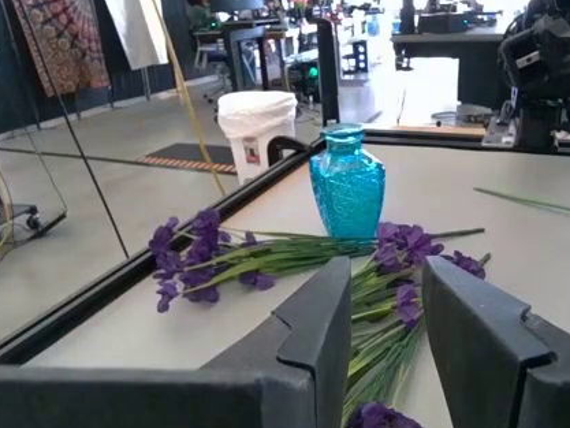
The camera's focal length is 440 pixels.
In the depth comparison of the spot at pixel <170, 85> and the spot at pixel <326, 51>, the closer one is the spot at pixel <326, 51>.
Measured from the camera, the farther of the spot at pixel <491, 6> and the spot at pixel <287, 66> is the spot at pixel <287, 66>.
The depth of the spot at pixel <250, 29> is 13.9 feet.
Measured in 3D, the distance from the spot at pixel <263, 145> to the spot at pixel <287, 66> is 7.8 feet.
